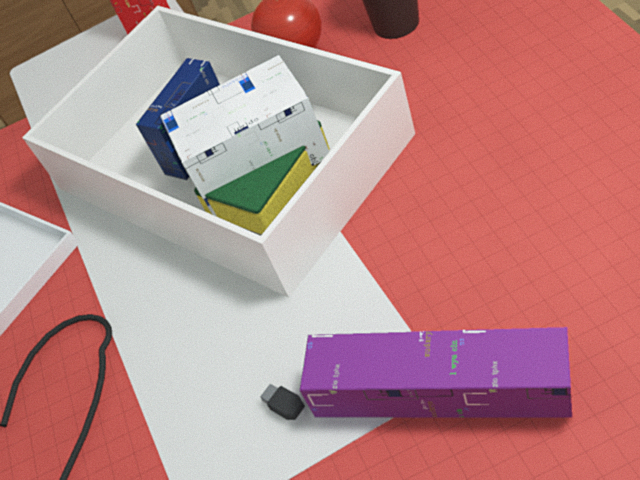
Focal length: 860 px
- From this vantage point, how far off is the point at (159, 152) in cm? Return JSON.
- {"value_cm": 80.3}
- Is the box at (244, 126) nearer the camera than the point at (138, 168), or is it the reverse? Return JSON.
- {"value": "box at (244, 126)"}
- Would you say the point at (104, 159) sits under 60 centimeters away from the camera? Return JSON.
- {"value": false}
